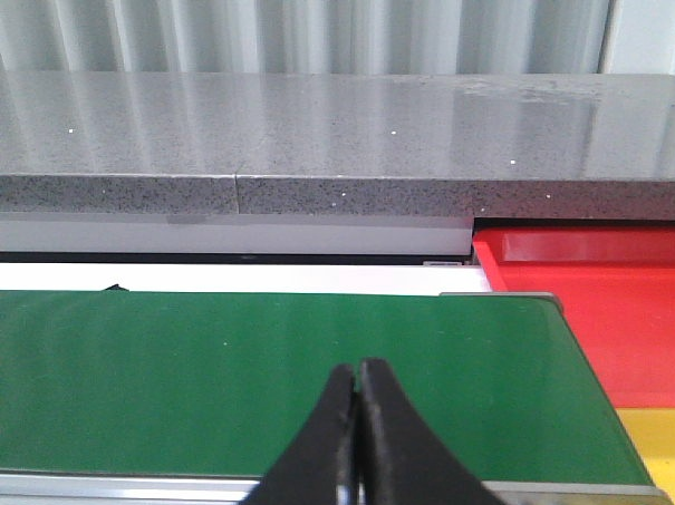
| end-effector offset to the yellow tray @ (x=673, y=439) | 183 mm to the right / 145 mm down / 170 mm forward |
